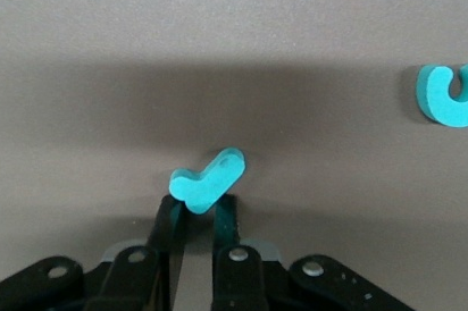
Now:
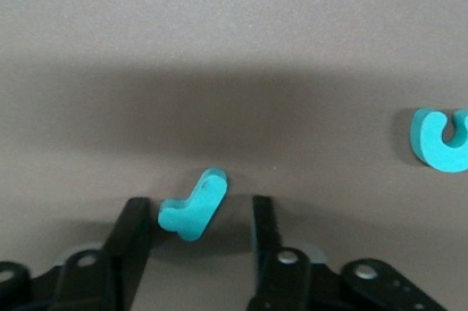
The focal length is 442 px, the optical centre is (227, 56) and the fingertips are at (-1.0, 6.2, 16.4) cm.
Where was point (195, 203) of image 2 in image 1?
[211, 177]
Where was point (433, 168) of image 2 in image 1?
[441, 124]
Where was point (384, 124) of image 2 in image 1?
[390, 82]
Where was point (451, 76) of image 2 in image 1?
[456, 31]
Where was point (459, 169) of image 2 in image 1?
[467, 124]
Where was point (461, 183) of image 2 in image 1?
out of view
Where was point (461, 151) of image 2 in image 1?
out of view
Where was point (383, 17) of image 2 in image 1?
out of view
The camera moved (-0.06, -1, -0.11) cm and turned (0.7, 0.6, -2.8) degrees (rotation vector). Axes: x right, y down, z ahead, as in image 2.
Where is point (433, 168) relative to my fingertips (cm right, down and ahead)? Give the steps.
Match in image 1: (441, 124)
Lens distortion: small
Without the rotation = (441, 124) rotated by (-0.7, -0.6, 2.8) degrees = (432, 139)
Parallax in y = 139 - 168 = -29 px
Pixels from centre = 139 - 56 = 83 px
Depth = (focal length × move down - pixels from centre × move ahead) / parallax = (442 × (-1) - 83 × (-0.11)) / (-29) = (-442 - (-9.13)) / (-29) = -432.87 / (-29) = 14.9 cm
Right of the camera = (x - centre x) × depth / focal length = (433 - 227) × 14.9 / 442 = 6.9 cm
Down from the camera = (y - centre y) × depth / focal length = (168 - 56) × 14.9 / 442 = 3.8 cm
From the fingertips = (right, down, depth) - fingertips = (6.9, 3.8, 14.9) - (-1.0, 6.2, 16.4) = (7.9, -2.4, -1.5) cm
Between the fingers? no
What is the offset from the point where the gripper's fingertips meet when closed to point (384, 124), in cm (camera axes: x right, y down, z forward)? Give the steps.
Match in image 1: (390, 82)
Lens distortion: small
Without the rotation = (390, 82) rotated by (-0.7, -0.6, 2.8) degrees = (383, 95)
Parallax in y = 95 - 124 = -29 px
Pixels from centre = 95 - 56 = 39 px
Depth = (focal length × move down - pixels from centre × move ahead) / parallax = (442 × (-1) - 39 × (-0.11)) / (-29) = (-442 - (-4.29)) / (-29) = -437.71 / (-29) = 15.1 cm
Right of the camera = (x - centre x) × depth / focal length = (384 - 227) × 15.1 / 442 = 5.4 cm
Down from the camera = (y - centre y) × depth / focal length = (124 - 56) × 15.1 / 442 = 2.3 cm
From the fingertips = (right, down, depth) - fingertips = (5.4, 2.3, 15.1) - (-1.0, 6.2, 16.4) = (6.4, -3.9, -1.3) cm
Between the fingers? no
